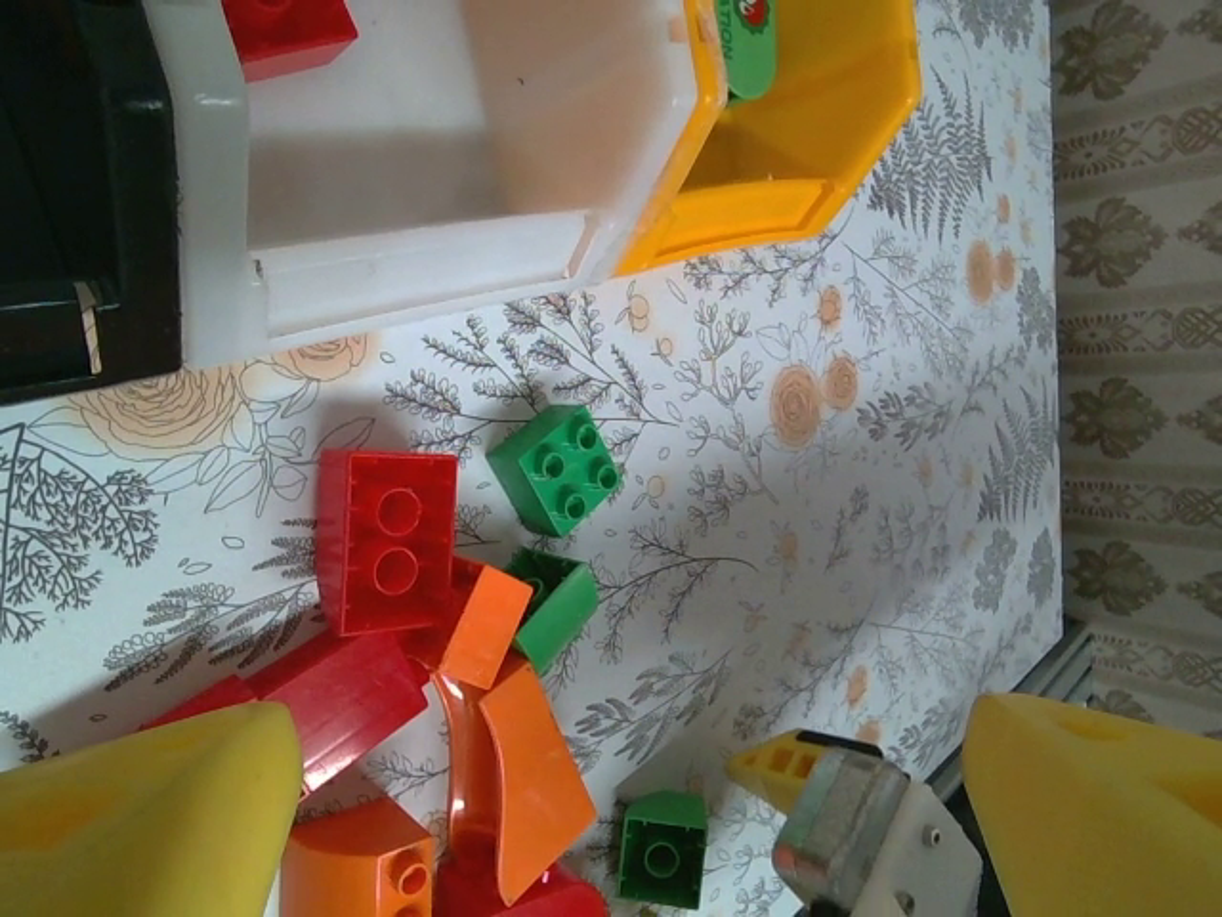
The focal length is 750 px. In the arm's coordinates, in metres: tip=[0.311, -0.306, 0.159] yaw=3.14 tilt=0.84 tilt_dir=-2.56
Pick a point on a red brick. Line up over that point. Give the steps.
Red brick: at (386, 541)
Going straight down, the gripper lands at: (269, 581)
Offset right in the image: about 0.024 m
Offset up in the image: about 0.010 m
Image right, in the arm's axes = (cos(yaw), sin(yaw)) = (cos(3.14), sin(3.14)) = (-1.000, 0.002)
Image up, in the arm's axes = (-sin(yaw), cos(yaw)) = (-0.002, -1.000)
Move = offset right * image right + offset up * image up = 0.024 * (-1.000, 0.002) + 0.010 * (-0.002, -1.000) = (-0.024, -0.010) m
Target = tip + move = (0.311, -0.306) + (-0.024, -0.010) = (0.287, -0.316) m
Length of the move = sqrt((-0.024)^2 + (-0.010)^2) = 0.026 m
Lined up already (within 0.02 m)? 0.026 >= 0.02, so no
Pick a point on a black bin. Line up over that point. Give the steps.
Black bin: at (77, 172)
Going straight down, the gripper lands at: (269, 581)
Offset right in the image: about -0.045 m
Offset up in the image: about 0.086 m
Image right, in the arm's axes = (cos(yaw), sin(yaw)) = (cos(3.14), sin(3.14)) = (-1.000, 0.002)
Image up, in the arm's axes = (-sin(yaw), cos(yaw)) = (-0.002, -1.000)
Move = offset right * image right + offset up * image up = -0.045 * (-1.000, 0.002) + 0.086 * (-0.002, -1.000) = (0.045, -0.086) m
Target = tip + move = (0.311, -0.306) + (0.045, -0.086) = (0.356, -0.392) m
Length of the move = sqrt(0.045^2 + (-0.086)^2) = 0.097 m
Lined up already (within 0.02 m)? 0.097 >= 0.02, so no
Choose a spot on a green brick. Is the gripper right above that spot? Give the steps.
Green brick: at (663, 845)
Going straight down, the gripper lands at: (269, 581)
Offset right in the image: about 0.137 m
Offset up in the image: about -0.122 m
Image right, in the arm's axes = (cos(yaw), sin(yaw)) = (cos(3.14), sin(3.14)) = (-1.000, 0.002)
Image up, in the arm's axes = (-sin(yaw), cos(yaw)) = (-0.002, -1.000)
Move = offset right * image right + offset up * image up = 0.137 * (-1.000, 0.002) + (-0.122) * (-0.002, -1.000) = (-0.137, 0.122) m
Target = tip + move = (0.311, -0.306) + (-0.137, 0.122) = (0.174, -0.184) m
Length of the move = sqrt((-0.137)^2 + 0.122^2) = 0.183 m
Lined up (within 0.02 m)? 0.183 >= 0.02, so no
